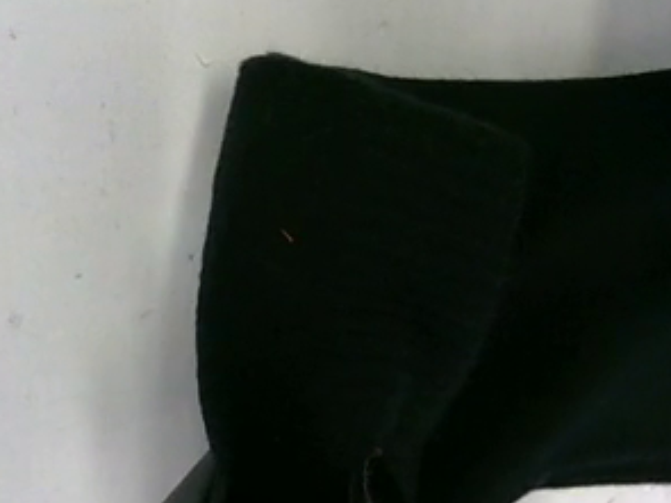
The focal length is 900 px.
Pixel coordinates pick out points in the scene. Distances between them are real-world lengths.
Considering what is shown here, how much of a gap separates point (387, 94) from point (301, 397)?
0.165 ft

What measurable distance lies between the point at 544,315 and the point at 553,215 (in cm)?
1.8

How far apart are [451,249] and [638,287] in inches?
1.49

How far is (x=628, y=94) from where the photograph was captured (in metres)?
0.152

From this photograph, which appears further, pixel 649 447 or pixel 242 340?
pixel 649 447

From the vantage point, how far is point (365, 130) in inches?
5.59

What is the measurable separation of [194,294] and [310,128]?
0.114ft

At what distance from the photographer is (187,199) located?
147 mm

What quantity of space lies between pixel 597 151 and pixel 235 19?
0.206 feet

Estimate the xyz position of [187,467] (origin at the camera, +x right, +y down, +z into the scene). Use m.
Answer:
(-0.027, 0.040, 0.162)

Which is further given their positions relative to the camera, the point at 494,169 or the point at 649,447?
the point at 649,447

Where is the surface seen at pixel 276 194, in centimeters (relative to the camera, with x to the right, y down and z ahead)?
(-0.9, -0.9, 14.2)

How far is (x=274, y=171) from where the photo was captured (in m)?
0.142

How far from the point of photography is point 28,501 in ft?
0.522

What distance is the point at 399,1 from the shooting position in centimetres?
14.4

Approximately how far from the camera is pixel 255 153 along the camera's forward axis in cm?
14.2

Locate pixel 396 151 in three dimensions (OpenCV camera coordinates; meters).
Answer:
(0.010, -0.015, 0.142)

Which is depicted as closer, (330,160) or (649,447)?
(330,160)

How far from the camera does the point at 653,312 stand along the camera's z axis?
0.161m

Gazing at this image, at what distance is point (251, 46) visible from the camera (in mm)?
142
